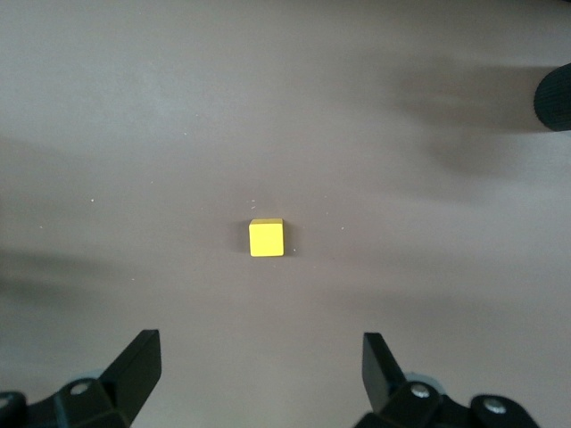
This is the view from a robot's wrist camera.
(1) Give the pixel coordinates of the block.
Solution: (266, 236)
